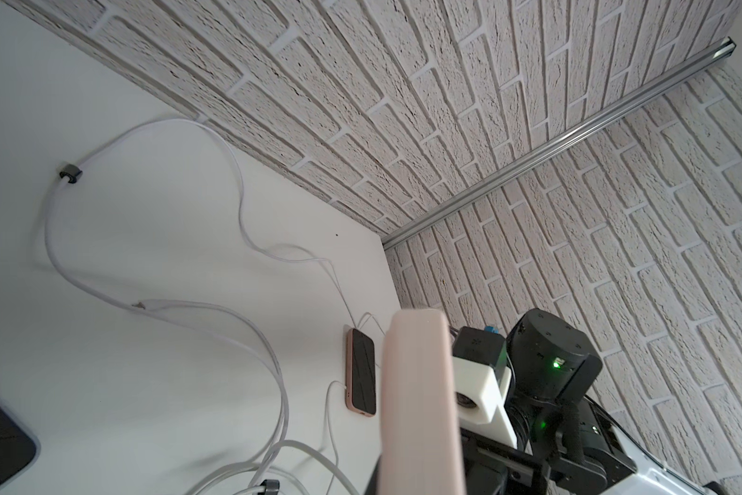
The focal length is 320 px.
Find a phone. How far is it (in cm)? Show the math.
Position in the image: (359, 347)
Opposite edges: (359, 331), (361, 413)
Size in pixels = √((361 - 359)² + (413 - 331)²) = 82 px
Actual size ≈ 14.3 cm
Distance from the camera = focal length · actual size / size in pixels = 320 · 14.3 / 82 = 55.8 cm
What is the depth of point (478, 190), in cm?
87.6
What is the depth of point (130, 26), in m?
0.364
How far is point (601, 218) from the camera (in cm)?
76.2
